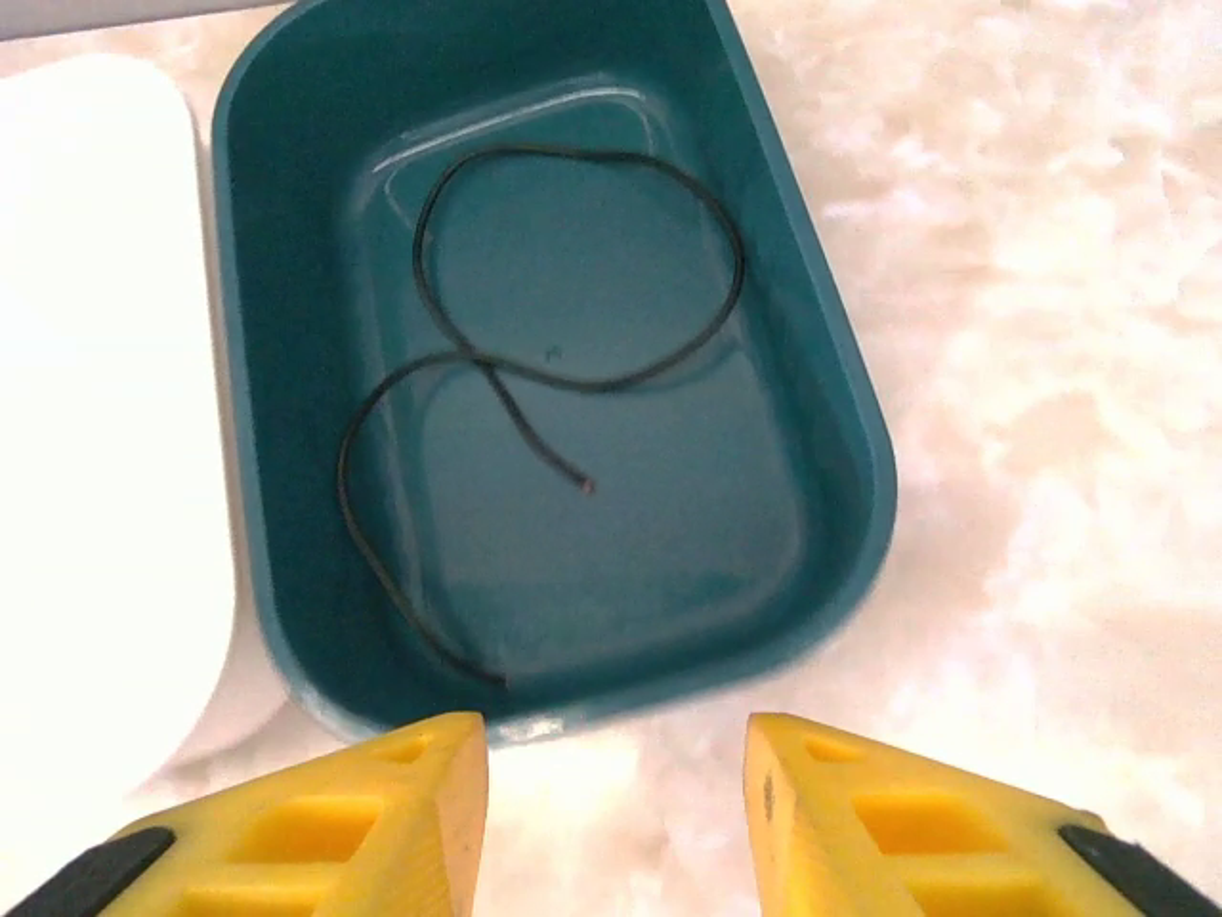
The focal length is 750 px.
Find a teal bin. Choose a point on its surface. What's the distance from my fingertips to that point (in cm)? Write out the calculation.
Where the fingertips would meet: at (616, 750), depth ≈ 9.3 cm
Teal bin: at (732, 533), depth ≈ 23.9 cm
Ahead = object depth - fingertip depth = 23.9 - 9.3 = 14.6 cm
Right of the fingertips ≈ 3.8 cm
Down from the fingertips ≈ -1.4 cm
Straight-line distance = √(ahead² + right² + down²) = √(14.6² + 3.8² + (-1.4)²) = 15.2 cm
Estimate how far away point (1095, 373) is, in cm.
23.9
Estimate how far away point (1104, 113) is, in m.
0.26
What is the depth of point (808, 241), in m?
0.19
